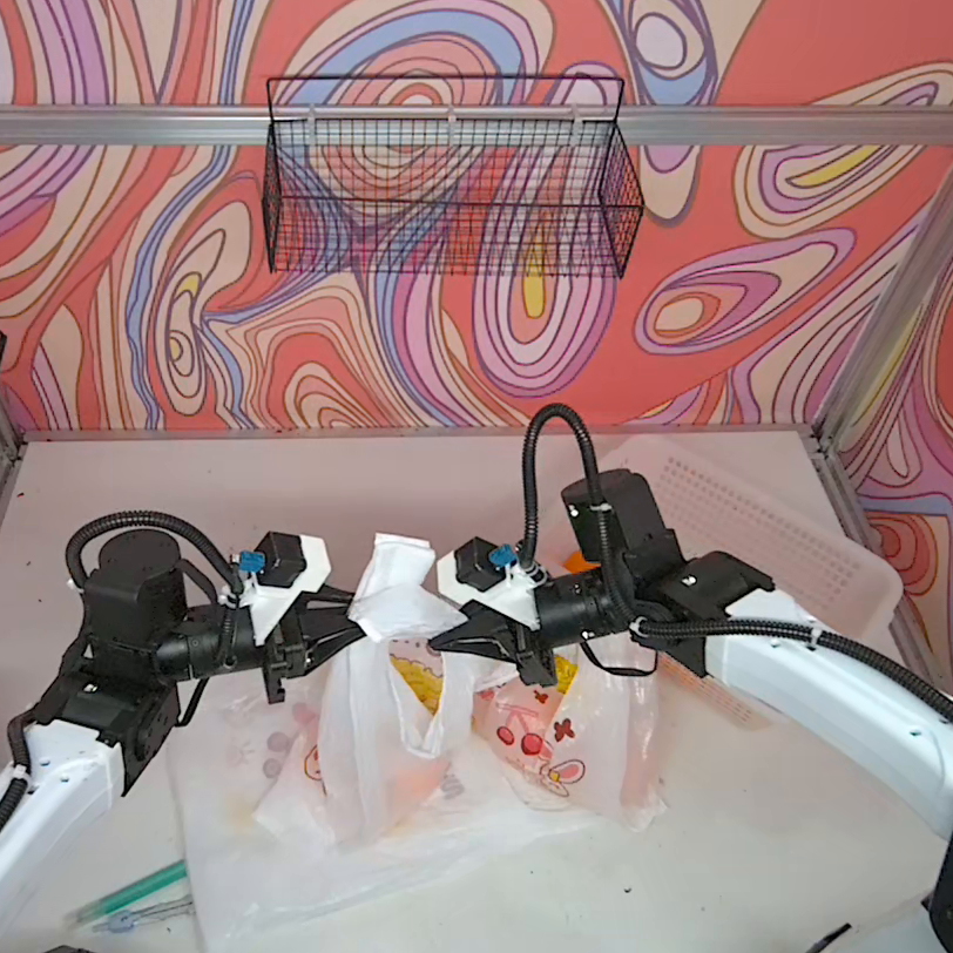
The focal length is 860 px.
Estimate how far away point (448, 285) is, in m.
1.102
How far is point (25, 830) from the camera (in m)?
0.493
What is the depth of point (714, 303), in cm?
112.0
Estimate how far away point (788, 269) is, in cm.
107.0
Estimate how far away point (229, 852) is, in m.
0.837
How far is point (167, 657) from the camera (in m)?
0.651
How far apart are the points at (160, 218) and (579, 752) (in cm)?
75.8
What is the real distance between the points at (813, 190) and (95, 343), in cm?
90.8
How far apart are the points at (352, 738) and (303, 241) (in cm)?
61.8
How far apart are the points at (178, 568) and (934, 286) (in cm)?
97.6
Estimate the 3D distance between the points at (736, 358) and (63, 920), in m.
1.054
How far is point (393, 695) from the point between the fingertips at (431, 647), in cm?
5.3
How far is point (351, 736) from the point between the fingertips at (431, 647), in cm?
10.6
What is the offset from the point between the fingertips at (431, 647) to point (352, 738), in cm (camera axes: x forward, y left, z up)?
0.0, 6.9, -8.1
